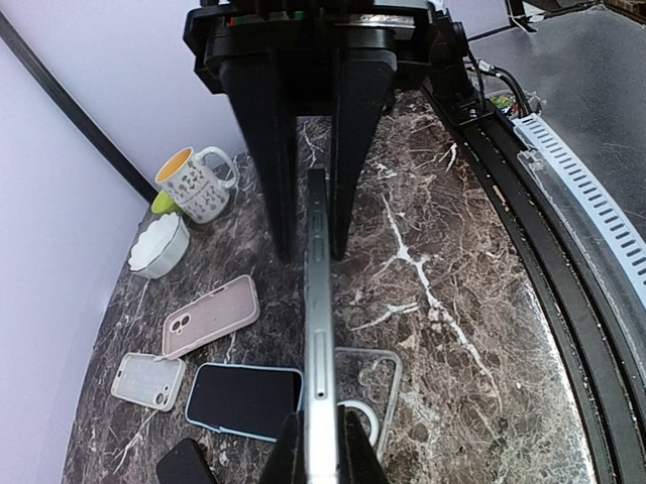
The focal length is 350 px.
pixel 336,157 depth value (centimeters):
11.8
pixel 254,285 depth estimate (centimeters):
43.6
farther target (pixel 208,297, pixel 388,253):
pixel 208,297
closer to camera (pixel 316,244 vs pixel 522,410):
pixel 316,244
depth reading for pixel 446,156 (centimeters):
42.2
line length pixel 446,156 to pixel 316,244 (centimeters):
37.0
